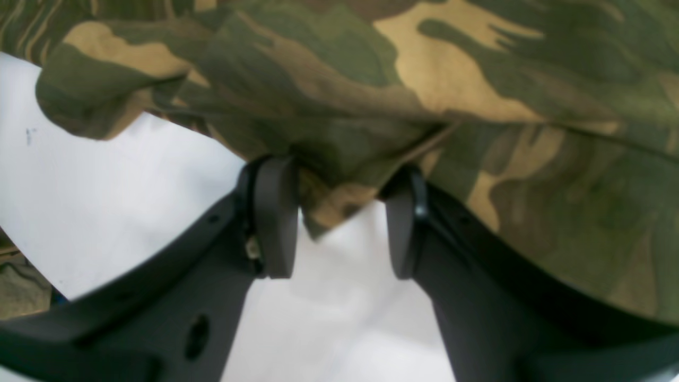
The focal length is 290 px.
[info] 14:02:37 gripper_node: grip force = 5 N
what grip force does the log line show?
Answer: 5 N
Find the distance between the cloth at <424, 79> and the camera. Measure in millimetres. Tell me briefly.
Answer: 91 mm from the camera.
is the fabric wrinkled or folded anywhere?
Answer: yes, it is
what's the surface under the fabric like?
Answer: a plain white surface
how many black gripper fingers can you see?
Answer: two
